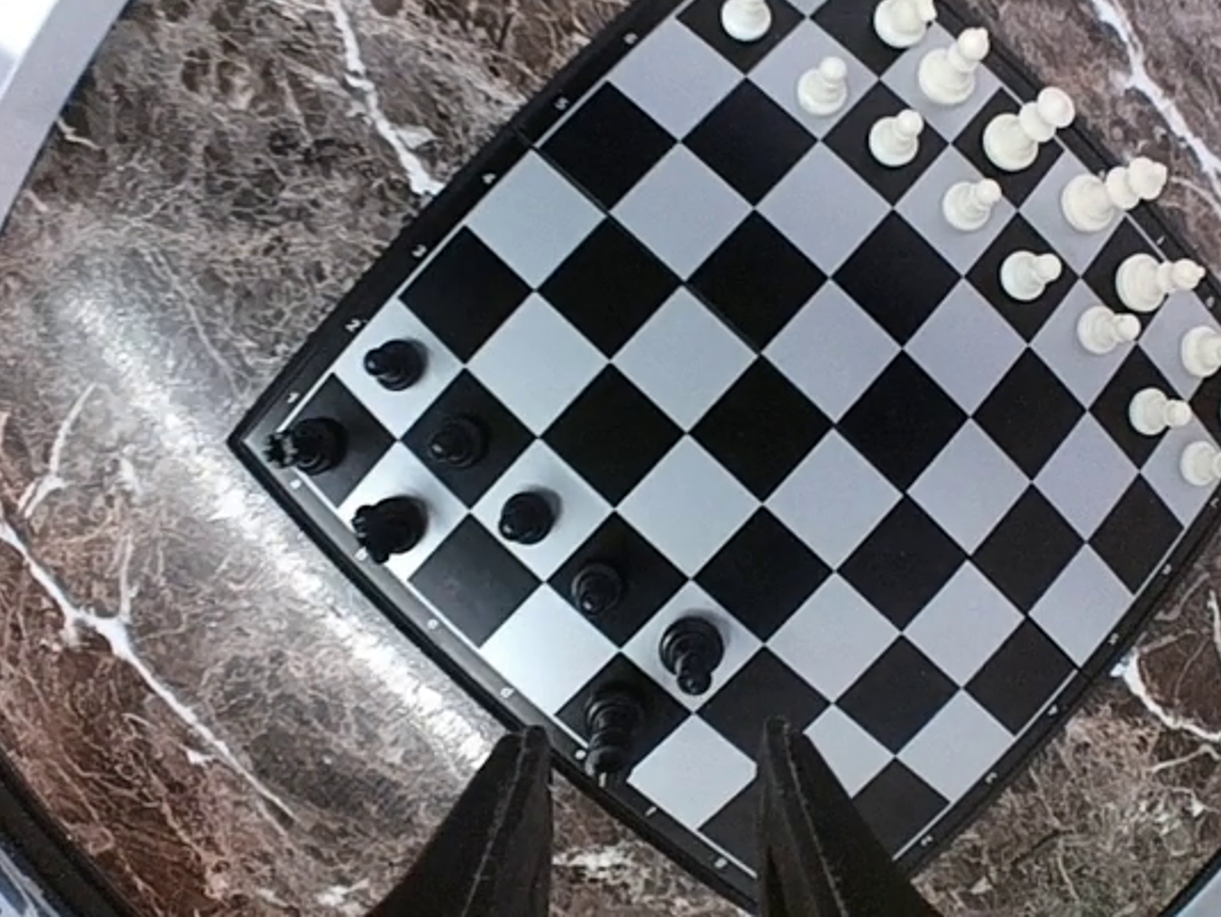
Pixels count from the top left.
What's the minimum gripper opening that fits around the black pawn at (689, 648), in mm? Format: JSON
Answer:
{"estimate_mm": 18}
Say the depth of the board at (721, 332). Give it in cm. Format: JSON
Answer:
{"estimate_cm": 23.5}
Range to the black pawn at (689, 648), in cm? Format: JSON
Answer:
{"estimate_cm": 22.1}
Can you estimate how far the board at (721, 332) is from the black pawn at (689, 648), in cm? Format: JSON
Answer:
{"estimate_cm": 9.5}
